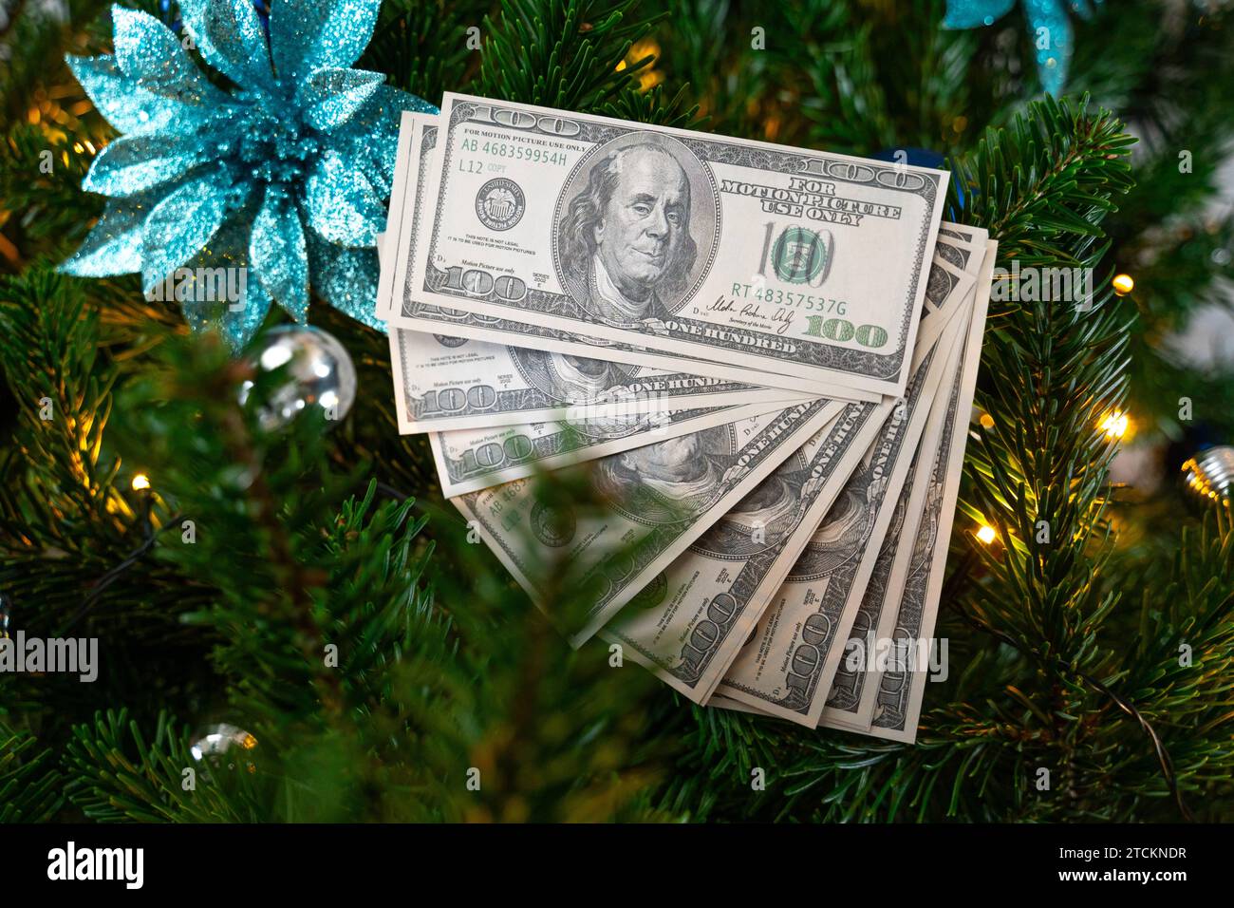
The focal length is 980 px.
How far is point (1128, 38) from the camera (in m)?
0.38
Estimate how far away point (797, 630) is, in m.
0.30
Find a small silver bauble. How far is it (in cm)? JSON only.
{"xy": [305, 374], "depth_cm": 30.5}
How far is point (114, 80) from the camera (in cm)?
30.4
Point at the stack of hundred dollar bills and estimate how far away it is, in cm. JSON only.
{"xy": [694, 390], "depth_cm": 31.8}
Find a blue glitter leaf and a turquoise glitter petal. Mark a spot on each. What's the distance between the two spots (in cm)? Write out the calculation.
Blue glitter leaf: pixel (130, 99), depth ~ 30.3 cm
Turquoise glitter petal: pixel (282, 254), depth ~ 31.5 cm
Difference in the image plane ~ 6.2 cm
Depth difference = 31.5 - 30.3 = 1.2 cm
Straight-line distance = sqrt(difference in the image plane**2 + depth difference**2) = sqrt(6.2**2 + 1.2**2) = 6.3 cm
